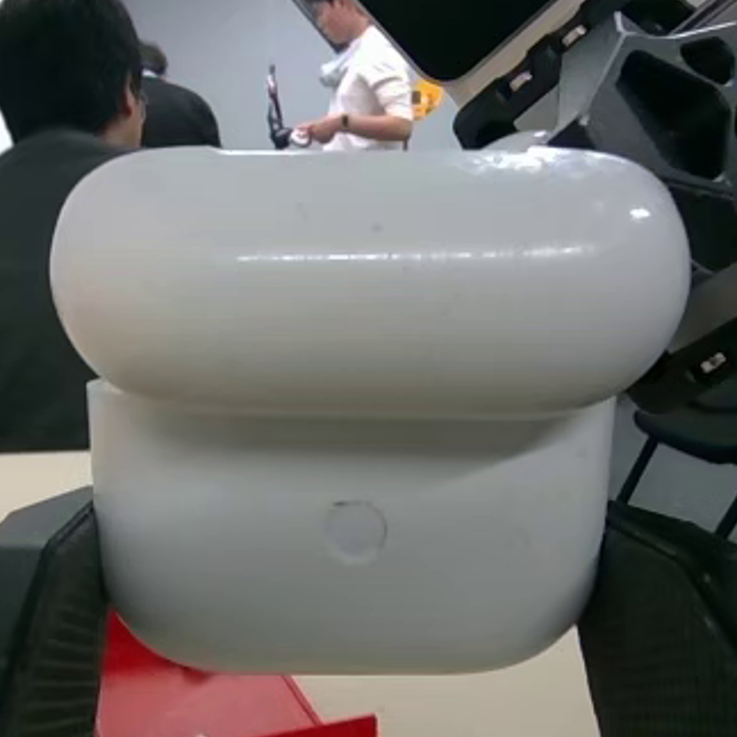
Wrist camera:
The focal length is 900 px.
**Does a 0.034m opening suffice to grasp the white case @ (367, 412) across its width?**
no

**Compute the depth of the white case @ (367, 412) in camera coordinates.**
Roughly 7.9cm.

